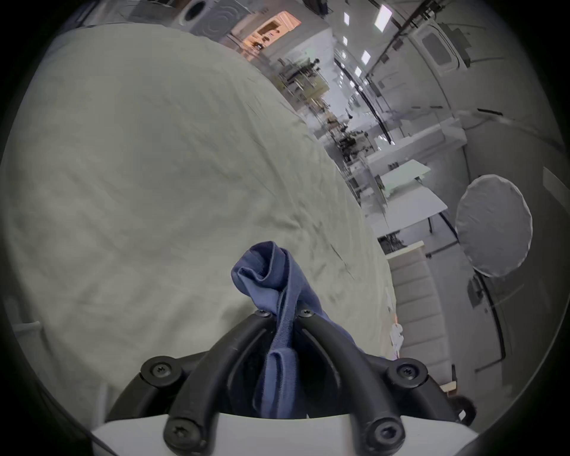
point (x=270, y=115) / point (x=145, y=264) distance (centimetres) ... 55.4
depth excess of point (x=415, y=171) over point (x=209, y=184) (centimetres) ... 302.3
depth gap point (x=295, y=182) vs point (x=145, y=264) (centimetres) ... 28.8
